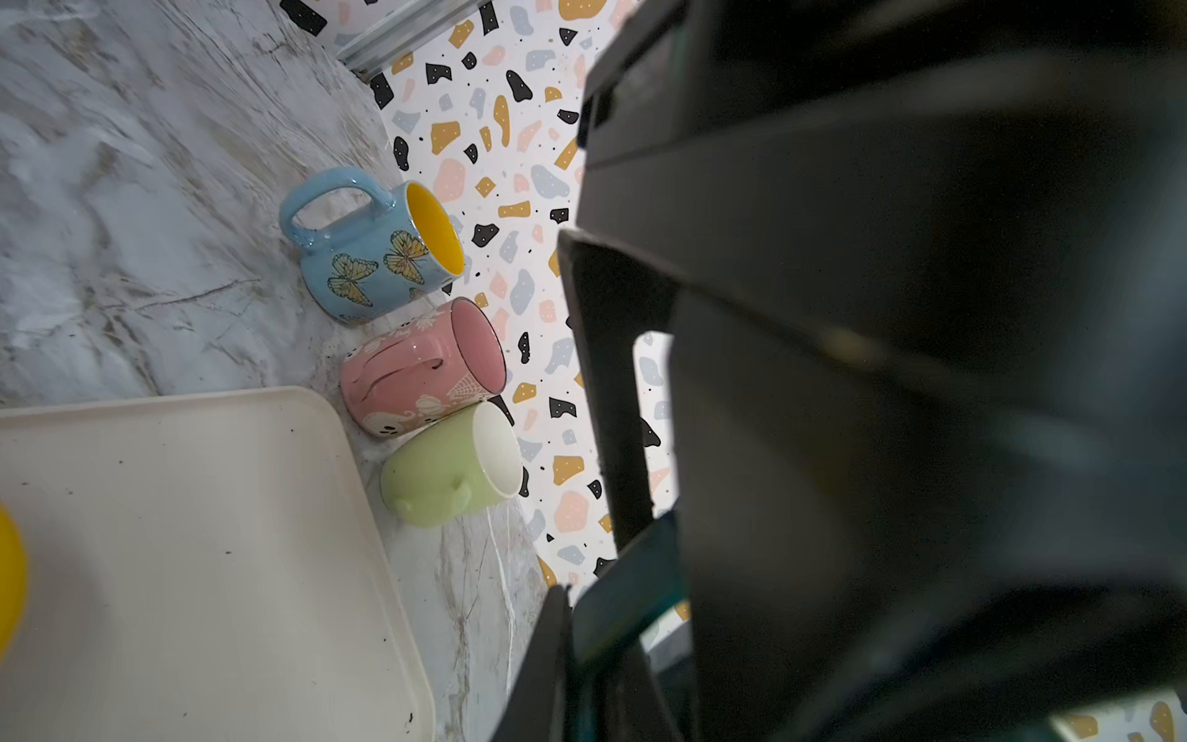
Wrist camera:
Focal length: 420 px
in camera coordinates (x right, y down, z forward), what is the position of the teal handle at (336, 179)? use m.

(-0.182, -0.129, 0.305)

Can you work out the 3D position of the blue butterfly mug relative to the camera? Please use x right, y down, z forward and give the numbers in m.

(-0.163, -0.085, 0.342)

